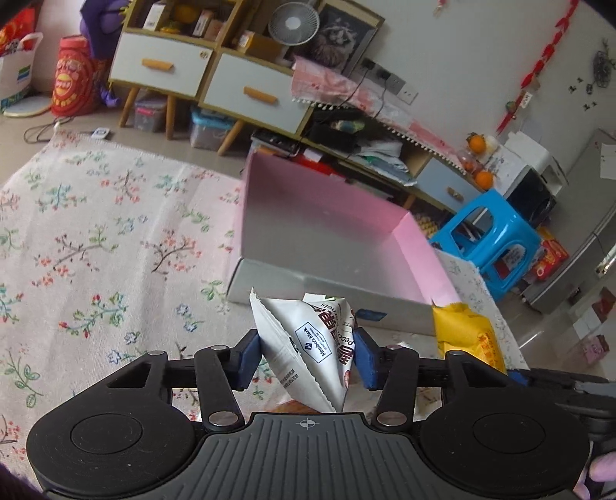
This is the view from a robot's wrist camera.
Estimate the camera's range to the white packet @ (308, 347). Answer in a sentence.
Answer:
The depth is 5.0 in.
Which is the more faraway one, pixel (439, 291) or pixel (450, 344)? Answer in a sentence.
Answer:
That's pixel (439, 291).
For pixel (103, 208) and pixel (370, 199), whose distance to the camera is larger? Answer in a sentence.
Answer:
It would be pixel (370, 199).
Could you figure out which of pixel (245, 39) and pixel (298, 174) is farther away? Answer in a sentence.
Answer:
Pixel (245, 39) is deeper.
Report the depth value at pixel (125, 217). Tell me briefly.
Answer:
About 8.8 in from the camera.
